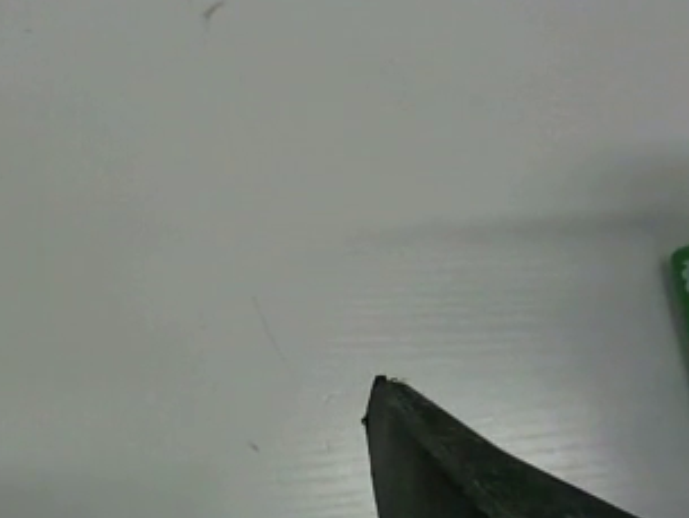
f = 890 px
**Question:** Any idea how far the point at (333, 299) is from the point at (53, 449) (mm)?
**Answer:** about 118 mm

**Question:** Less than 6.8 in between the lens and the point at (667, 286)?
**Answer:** nope

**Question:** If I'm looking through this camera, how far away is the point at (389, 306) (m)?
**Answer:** about 0.34 m

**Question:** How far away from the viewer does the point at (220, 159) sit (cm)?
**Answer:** about 35 cm

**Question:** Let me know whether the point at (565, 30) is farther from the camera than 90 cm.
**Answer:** nope

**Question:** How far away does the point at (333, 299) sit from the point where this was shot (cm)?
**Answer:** about 34 cm

